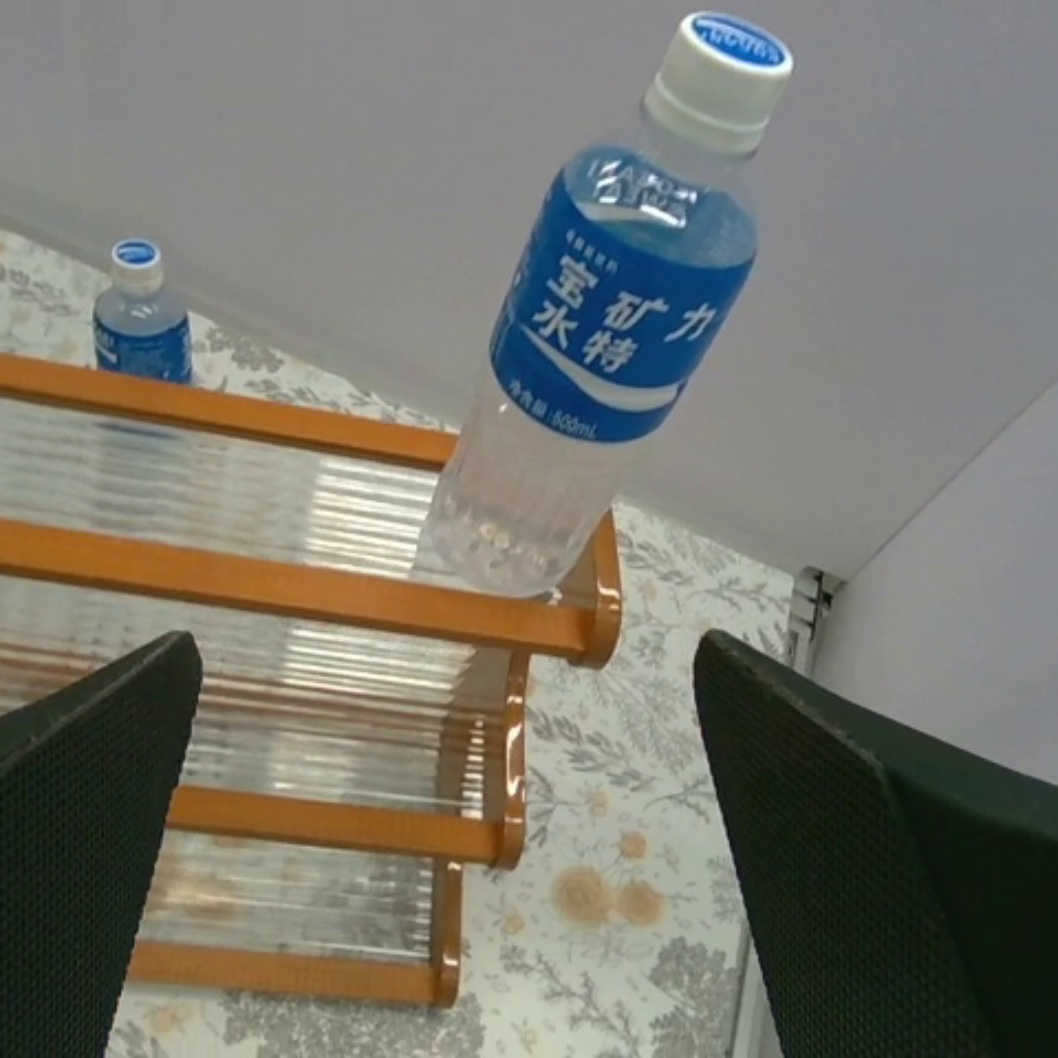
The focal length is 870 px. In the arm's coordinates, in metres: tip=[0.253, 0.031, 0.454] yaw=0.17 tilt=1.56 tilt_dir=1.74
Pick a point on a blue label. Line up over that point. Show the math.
Blue label: pixel (607, 325)
Going straight down, the gripper lands at: (287, 1055)
Error right in the image ~ 0.047 m
Error up in the image ~ 0.118 m
Image right, in the arm's axes = (cos(yaw), sin(yaw)) = (cos(0.17), sin(0.17)) = (0.986, 0.169)
Image up, in the arm's axes = (-sin(yaw), cos(yaw)) = (-0.169, 0.986)
Move = error right * image right + error up * image up = 0.047 * (0.986, 0.169) + 0.118 * (-0.169, 0.986) = (0.026, 0.124) m
New position = tip + move = (0.253, 0.031) + (0.026, 0.124) = (0.279, 0.155) m
Distance to move = sqrt(0.026**2 + 0.124**2) = 0.127 m
Already lined up (within 0.02 m)? 0.127 >= 0.02, so no
